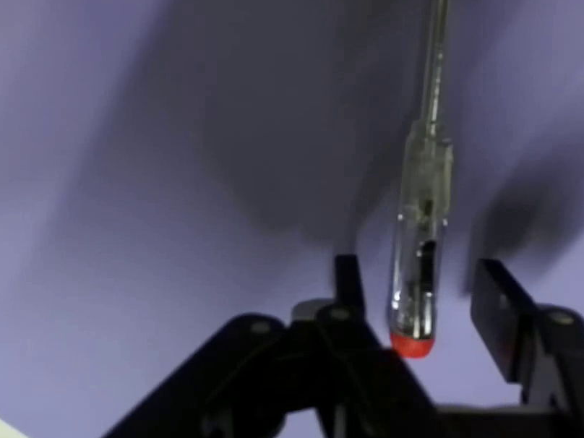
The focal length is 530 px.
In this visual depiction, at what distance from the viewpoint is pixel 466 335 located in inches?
7.32

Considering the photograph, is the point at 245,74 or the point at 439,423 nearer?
the point at 439,423

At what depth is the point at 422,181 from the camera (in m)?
0.17

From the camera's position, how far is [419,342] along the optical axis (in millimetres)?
169

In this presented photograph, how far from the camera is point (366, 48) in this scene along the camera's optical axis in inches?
6.34

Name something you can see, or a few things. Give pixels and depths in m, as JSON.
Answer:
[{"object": "screwdriver", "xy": [424, 185], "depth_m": 0.165}]

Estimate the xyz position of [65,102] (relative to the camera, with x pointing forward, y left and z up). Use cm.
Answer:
(17.0, 7.0, 3.6)

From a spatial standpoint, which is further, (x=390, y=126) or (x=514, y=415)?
(x=390, y=126)

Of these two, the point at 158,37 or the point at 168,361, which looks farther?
the point at 168,361

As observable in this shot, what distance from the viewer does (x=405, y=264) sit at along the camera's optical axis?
17.0cm

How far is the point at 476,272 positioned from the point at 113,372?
13.4 cm

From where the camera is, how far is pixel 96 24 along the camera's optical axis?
16.3 centimetres

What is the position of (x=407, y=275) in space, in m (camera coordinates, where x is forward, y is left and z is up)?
(0.169, -0.037, -0.018)

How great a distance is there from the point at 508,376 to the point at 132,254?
0.12 m

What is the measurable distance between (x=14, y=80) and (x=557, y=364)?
16.8cm

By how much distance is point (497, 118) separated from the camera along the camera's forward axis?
165 millimetres

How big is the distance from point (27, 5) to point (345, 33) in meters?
0.09

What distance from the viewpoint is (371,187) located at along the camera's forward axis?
6.81 inches
